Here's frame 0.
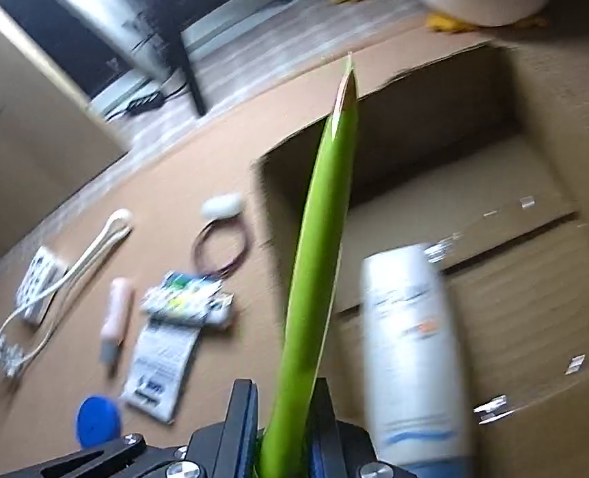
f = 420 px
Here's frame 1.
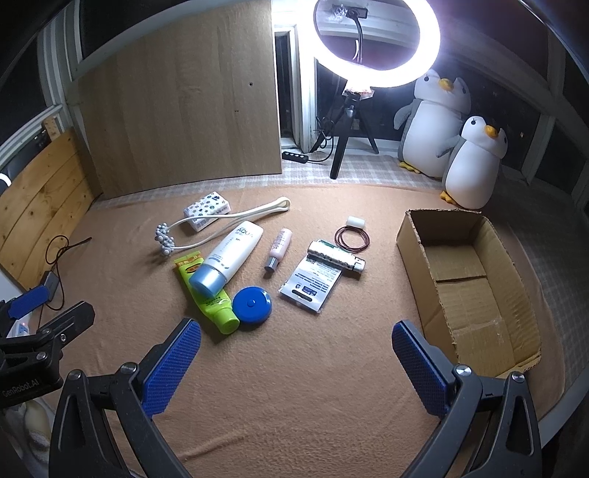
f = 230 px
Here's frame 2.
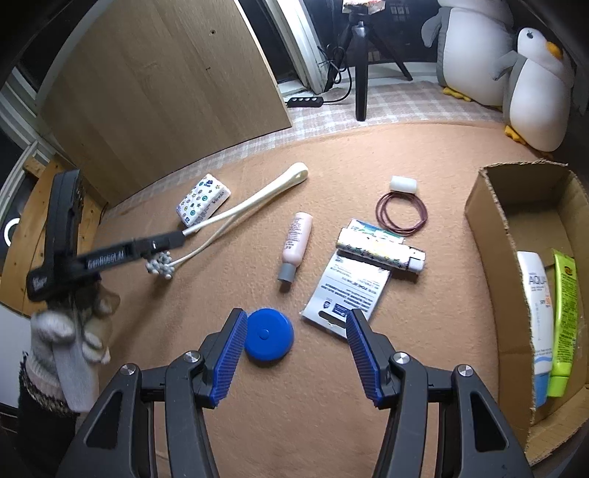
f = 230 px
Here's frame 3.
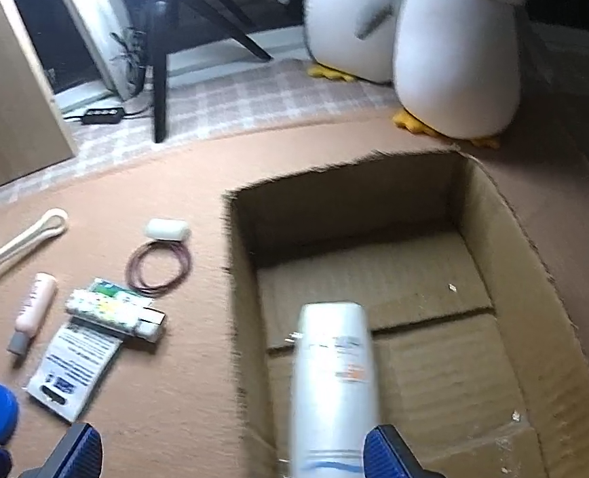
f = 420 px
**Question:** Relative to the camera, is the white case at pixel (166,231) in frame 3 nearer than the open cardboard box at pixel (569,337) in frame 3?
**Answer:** no

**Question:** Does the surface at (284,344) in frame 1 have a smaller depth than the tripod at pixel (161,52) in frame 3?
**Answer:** yes

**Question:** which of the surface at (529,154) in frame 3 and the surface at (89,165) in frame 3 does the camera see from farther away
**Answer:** the surface at (89,165) in frame 3

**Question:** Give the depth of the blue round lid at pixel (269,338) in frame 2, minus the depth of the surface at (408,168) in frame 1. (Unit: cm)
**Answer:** -29.1 cm

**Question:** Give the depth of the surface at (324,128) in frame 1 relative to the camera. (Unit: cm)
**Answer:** 46.8 cm

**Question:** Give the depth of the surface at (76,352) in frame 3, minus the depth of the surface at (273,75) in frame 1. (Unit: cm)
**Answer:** -7.2 cm

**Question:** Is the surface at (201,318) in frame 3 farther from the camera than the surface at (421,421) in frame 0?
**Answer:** yes

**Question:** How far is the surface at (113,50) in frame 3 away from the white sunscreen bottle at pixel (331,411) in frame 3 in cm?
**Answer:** 48.6 cm

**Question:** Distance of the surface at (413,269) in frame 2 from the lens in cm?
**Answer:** 17.7 cm

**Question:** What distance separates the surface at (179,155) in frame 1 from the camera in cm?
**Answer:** 44.5 cm

